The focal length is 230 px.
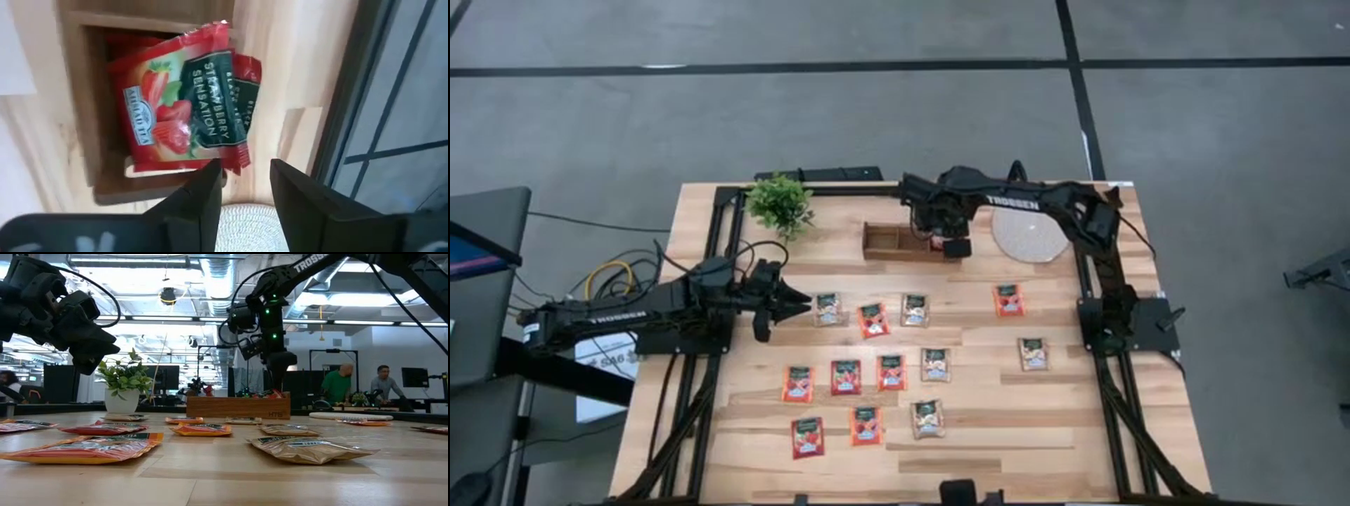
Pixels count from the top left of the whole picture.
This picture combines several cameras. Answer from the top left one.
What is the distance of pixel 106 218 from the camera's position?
0.035 meters

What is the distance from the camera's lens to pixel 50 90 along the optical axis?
13.8 centimetres

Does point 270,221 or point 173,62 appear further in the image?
point 270,221

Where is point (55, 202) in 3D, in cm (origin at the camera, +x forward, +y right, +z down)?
(17.2, -13.0, 5.8)

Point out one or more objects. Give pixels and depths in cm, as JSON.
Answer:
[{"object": "red sachet", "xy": [177, 105], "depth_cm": 10.5}]

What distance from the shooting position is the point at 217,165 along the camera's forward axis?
0.097 m

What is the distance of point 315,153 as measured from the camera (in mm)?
246

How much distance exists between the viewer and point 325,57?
0.641ft

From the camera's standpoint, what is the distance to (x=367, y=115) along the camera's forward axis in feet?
4.866

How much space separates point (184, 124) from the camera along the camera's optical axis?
4.23 inches

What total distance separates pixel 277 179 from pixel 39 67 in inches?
5.77

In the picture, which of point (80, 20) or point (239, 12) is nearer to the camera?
point (80, 20)

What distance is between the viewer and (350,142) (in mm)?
231

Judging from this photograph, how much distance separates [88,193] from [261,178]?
0.515 feet

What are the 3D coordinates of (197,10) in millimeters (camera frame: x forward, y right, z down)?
(145, -17, -75)

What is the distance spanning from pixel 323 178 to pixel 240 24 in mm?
185

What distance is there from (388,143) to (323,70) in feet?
6.288

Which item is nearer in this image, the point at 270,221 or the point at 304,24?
the point at 304,24
